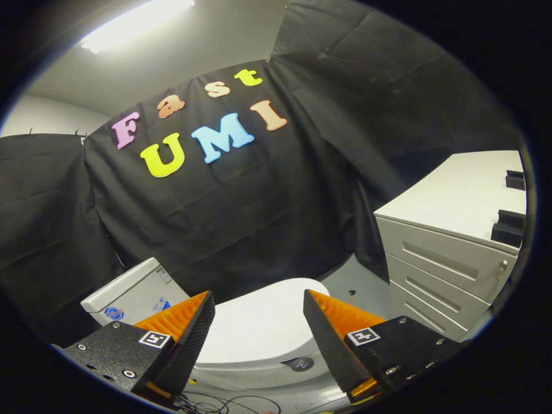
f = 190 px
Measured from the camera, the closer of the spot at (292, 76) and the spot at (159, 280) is the spot at (159, 280).
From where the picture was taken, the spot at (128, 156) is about 41in away.
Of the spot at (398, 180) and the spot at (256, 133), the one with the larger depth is the spot at (256, 133).
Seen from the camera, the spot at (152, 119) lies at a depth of 45in.
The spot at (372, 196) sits 40in from the camera.
